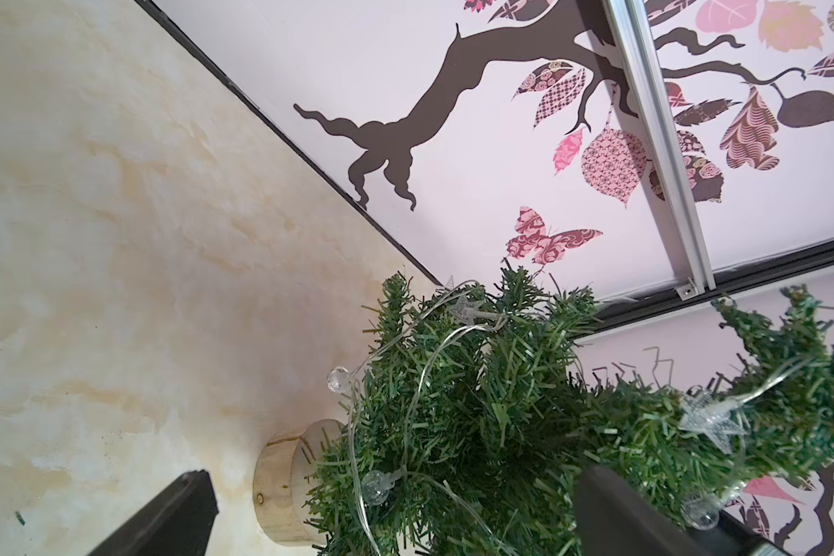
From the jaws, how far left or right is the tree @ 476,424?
right by 0.052 metres
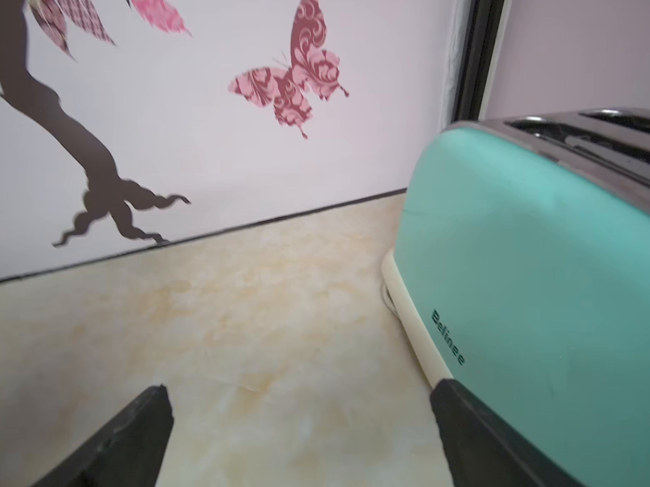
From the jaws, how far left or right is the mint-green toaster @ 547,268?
right by 0.122 metres
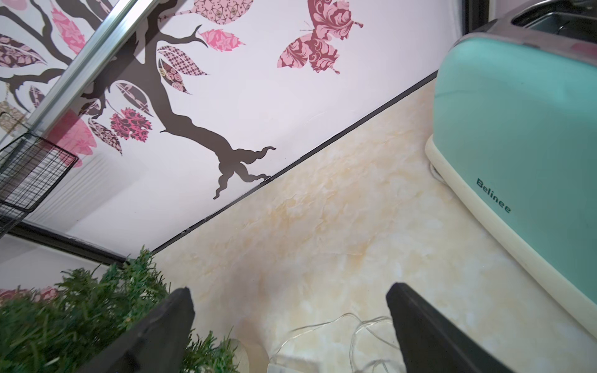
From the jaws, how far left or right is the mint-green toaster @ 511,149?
right by 0.198 metres
